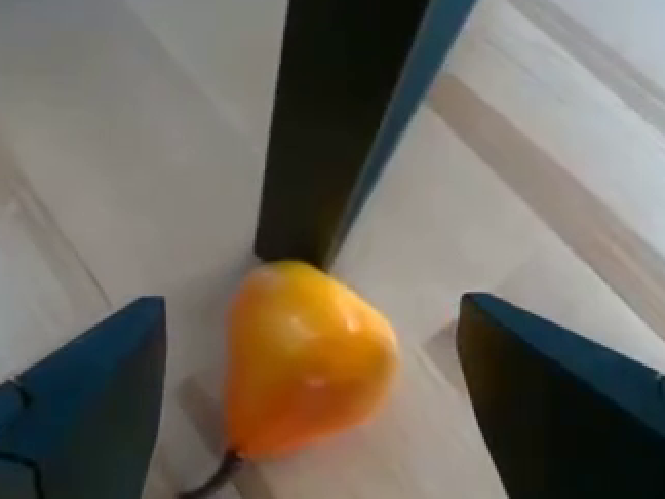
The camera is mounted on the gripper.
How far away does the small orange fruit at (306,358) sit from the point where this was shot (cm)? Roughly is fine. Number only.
11
